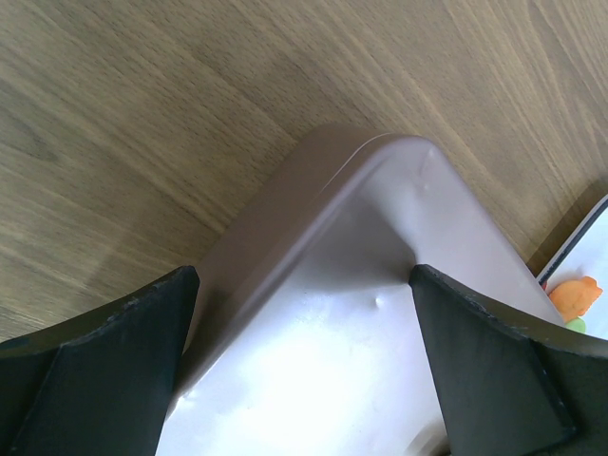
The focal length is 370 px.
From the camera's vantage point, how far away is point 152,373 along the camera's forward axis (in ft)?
0.356

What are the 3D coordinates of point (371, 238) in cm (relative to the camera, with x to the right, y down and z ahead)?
(2.4, 0.3, 13.6)

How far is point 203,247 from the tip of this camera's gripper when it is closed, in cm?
5.8

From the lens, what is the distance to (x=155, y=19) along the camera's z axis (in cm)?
14.3

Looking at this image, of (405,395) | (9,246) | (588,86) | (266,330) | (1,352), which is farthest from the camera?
(588,86)

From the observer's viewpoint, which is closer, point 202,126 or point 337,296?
point 337,296

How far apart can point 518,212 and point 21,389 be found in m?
0.281

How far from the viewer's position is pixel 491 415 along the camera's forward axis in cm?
8.6

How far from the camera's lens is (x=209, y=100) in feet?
0.524

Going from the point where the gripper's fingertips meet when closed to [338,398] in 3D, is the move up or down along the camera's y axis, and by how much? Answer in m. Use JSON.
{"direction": "down", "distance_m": 0.052}

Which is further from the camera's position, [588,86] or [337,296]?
[588,86]

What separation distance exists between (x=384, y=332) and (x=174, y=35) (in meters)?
0.147

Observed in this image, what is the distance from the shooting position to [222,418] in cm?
13.3

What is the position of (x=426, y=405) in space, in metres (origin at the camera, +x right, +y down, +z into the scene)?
(0.060, 0.087, 0.185)

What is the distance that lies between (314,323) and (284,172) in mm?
71

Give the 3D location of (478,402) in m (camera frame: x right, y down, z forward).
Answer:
(0.043, 0.043, 0.093)

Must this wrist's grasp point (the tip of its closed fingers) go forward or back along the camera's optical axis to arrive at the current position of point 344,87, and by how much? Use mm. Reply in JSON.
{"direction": "forward", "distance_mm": 32}

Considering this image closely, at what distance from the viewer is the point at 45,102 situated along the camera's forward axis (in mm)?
138

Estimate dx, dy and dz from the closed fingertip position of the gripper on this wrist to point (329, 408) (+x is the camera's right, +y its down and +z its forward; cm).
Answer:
(1.1, 5.7, 0.5)

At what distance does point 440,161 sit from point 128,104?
0.410 feet

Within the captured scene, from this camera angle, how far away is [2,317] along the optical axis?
15.6 centimetres

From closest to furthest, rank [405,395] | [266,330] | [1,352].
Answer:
1. [1,352]
2. [266,330]
3. [405,395]

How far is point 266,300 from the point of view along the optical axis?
0.124m

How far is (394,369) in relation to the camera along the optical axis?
164mm

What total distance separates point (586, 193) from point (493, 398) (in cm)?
27.0

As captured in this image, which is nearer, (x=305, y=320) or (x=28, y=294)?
(x=305, y=320)

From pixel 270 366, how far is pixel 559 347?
93 millimetres
